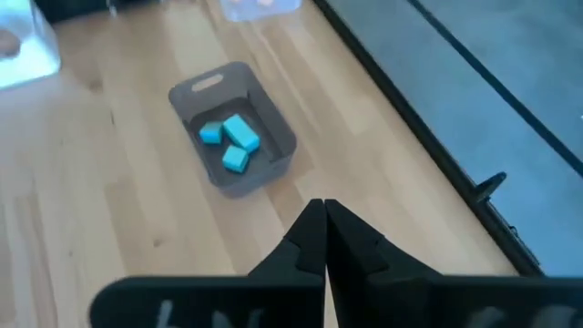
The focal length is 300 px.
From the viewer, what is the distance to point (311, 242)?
0.071 m

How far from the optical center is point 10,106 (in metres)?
0.541

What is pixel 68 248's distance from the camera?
17.38 inches

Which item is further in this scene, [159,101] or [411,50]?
[411,50]

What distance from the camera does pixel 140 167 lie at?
1.644 feet

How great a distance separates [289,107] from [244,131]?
0.371ft

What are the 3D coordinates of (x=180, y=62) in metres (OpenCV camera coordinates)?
(-0.225, -0.203, 0.597)

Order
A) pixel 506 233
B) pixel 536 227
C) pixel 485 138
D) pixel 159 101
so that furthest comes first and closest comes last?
1. pixel 485 138
2. pixel 536 227
3. pixel 159 101
4. pixel 506 233

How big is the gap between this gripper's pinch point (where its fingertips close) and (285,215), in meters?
0.374

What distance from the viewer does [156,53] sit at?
1.982ft

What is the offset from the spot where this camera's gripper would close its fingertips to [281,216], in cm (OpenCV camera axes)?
(-2.6, 6.8, 36.6)

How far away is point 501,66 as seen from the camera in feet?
5.830

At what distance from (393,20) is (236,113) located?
68.74 inches

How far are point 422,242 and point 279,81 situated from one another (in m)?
0.390

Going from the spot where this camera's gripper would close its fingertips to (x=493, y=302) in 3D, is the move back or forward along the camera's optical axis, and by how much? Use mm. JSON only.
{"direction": "back", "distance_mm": 75}

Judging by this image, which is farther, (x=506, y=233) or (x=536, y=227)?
(x=536, y=227)

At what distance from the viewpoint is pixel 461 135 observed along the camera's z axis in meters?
1.565

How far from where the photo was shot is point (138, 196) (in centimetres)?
48.0

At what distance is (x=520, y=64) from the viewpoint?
1.795 metres

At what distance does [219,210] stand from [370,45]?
164.3 centimetres

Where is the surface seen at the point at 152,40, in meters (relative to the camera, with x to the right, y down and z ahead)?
(-0.294, -0.257, 0.618)

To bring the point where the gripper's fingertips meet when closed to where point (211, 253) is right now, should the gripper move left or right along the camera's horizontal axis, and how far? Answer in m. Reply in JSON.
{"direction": "left", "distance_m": 0.132}

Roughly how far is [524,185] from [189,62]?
1.664m

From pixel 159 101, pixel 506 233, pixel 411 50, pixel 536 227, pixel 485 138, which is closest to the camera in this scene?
pixel 506 233

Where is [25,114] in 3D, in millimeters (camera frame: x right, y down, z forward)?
(-489, -88, 535)

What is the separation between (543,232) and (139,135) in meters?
1.735

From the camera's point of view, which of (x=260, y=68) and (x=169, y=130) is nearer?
(x=169, y=130)
